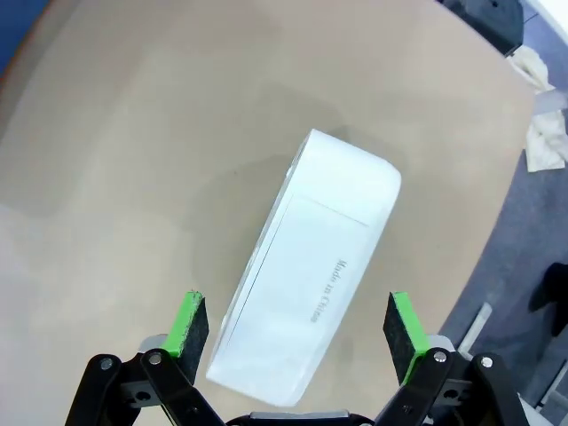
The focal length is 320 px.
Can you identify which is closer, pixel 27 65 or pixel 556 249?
pixel 27 65

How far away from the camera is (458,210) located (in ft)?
0.699

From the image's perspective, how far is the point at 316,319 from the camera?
5.32 inches

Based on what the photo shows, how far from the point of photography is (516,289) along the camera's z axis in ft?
3.833

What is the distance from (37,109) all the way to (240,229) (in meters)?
0.188

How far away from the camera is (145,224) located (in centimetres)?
19.8

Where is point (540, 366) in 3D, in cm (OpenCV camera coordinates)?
(141.6, 81.9, 123.0)

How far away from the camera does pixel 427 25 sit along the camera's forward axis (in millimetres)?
204

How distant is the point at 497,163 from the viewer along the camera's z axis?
0.702ft

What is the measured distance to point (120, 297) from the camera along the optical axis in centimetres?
20.0

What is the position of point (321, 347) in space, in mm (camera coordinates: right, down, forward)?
(17, 58, 137)

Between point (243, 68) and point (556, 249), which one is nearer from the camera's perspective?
point (243, 68)

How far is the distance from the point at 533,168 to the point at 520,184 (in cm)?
11.3

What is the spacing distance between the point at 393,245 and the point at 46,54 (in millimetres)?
308

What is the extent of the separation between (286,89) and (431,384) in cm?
18.6

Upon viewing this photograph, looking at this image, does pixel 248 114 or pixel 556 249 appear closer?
pixel 248 114

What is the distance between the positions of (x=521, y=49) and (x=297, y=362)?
153.7 centimetres

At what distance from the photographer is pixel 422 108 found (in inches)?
8.15

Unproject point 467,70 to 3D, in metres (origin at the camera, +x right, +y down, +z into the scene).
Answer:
(0.146, -0.119, 0.208)

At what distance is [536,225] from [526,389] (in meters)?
0.939

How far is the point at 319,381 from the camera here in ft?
0.701
